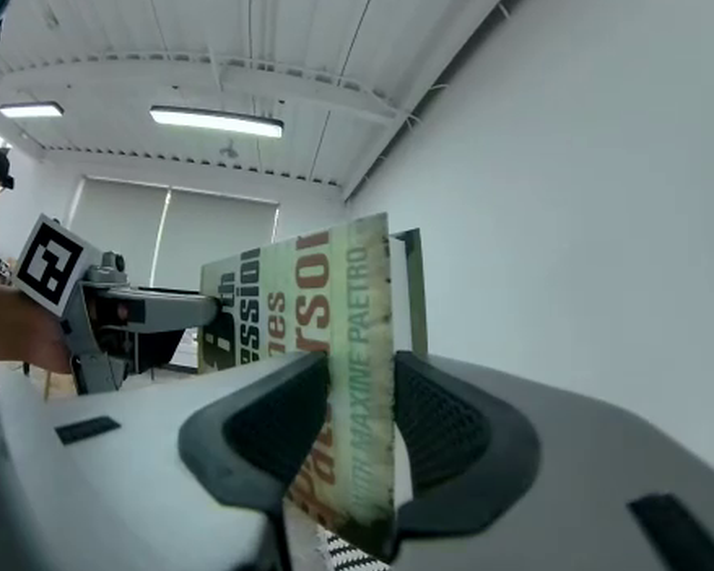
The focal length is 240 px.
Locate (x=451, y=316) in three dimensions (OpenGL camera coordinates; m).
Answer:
(0.520, -0.182, -1.329)

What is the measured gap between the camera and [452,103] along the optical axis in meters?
1.247

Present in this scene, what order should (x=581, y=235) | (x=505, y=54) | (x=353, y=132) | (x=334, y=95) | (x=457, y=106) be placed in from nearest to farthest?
(x=581, y=235), (x=505, y=54), (x=457, y=106), (x=334, y=95), (x=353, y=132)

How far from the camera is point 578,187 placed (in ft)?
2.050

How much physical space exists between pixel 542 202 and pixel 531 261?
0.776 ft

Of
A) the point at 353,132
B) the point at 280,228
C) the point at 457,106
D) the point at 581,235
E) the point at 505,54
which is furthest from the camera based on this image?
the point at 280,228

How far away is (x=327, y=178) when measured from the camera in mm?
3291

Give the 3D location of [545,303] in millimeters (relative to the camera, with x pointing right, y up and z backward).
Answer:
(695, -91, -787)

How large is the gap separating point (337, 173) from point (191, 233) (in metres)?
2.298

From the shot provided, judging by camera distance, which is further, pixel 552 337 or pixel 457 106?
pixel 457 106

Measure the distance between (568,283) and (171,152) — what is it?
4.166m

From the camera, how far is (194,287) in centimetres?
317.3

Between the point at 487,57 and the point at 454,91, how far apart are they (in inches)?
12.97

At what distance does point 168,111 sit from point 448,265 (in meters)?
2.374

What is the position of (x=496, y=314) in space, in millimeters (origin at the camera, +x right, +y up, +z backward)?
(618, -147, -1019)

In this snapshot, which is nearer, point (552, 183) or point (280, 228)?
point (552, 183)

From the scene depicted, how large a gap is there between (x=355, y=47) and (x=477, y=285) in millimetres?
1720

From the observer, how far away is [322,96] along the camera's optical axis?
1.529 metres

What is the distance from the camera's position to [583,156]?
58.1 cm

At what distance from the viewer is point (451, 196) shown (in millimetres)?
1337

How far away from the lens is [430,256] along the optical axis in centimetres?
155.7

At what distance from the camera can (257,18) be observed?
0.944m

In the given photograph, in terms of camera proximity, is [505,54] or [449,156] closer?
[505,54]
